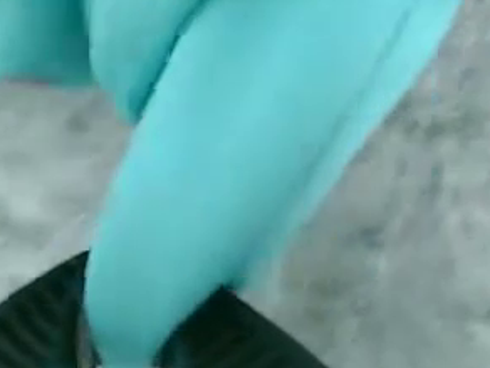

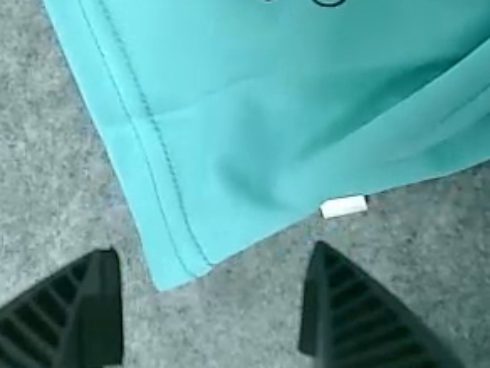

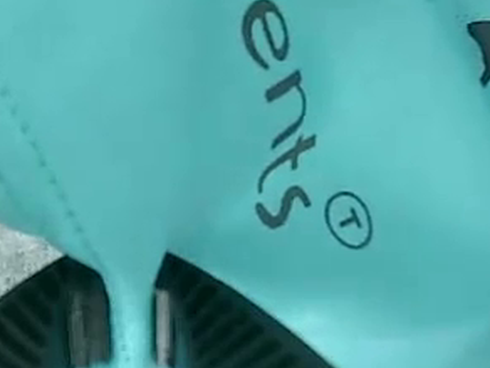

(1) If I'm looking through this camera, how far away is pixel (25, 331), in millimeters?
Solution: Around 105 millimetres.
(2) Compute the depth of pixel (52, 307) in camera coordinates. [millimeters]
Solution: Around 112 millimetres.
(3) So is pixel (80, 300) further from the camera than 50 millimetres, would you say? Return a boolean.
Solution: True
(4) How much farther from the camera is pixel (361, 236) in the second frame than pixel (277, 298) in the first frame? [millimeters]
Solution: 40 millimetres.
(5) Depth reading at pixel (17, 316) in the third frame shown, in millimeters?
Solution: Around 108 millimetres.
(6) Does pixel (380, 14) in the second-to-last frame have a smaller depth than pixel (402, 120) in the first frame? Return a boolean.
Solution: False
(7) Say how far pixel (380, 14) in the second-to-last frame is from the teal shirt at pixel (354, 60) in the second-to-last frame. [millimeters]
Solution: Around 14 millimetres.
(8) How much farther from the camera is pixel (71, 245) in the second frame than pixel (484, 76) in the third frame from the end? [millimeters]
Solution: 48 millimetres.
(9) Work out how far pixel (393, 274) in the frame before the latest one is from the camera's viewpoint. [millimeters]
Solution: Around 233 millimetres.
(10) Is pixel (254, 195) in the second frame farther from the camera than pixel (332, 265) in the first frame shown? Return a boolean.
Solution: True
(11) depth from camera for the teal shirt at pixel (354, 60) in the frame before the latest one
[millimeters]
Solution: Around 220 millimetres.
